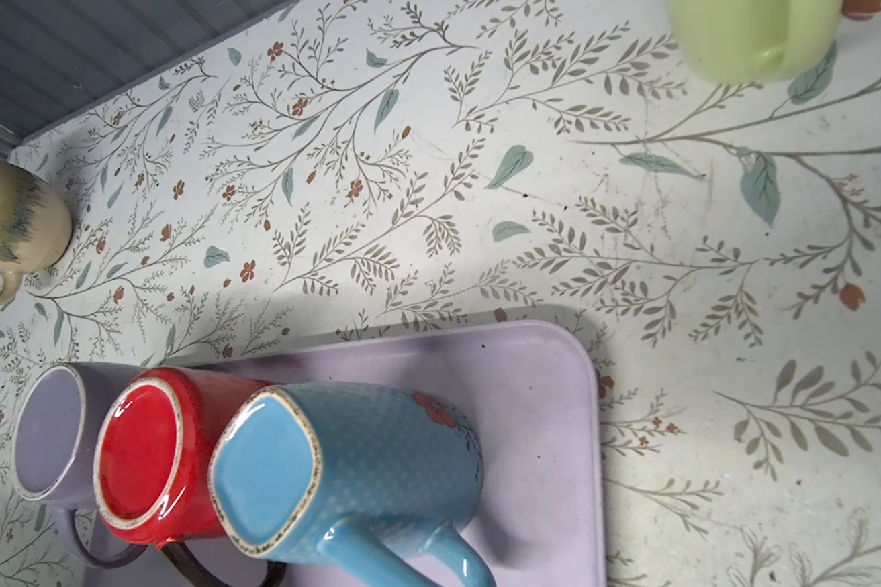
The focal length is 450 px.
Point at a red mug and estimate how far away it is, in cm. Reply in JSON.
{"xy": [169, 416], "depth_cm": 21.9}
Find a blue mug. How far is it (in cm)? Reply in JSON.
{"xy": [344, 469], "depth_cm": 15.4}
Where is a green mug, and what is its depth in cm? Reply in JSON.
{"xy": [756, 20], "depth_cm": 18.0}
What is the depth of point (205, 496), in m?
0.215
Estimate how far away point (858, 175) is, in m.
0.193
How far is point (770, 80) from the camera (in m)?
0.205
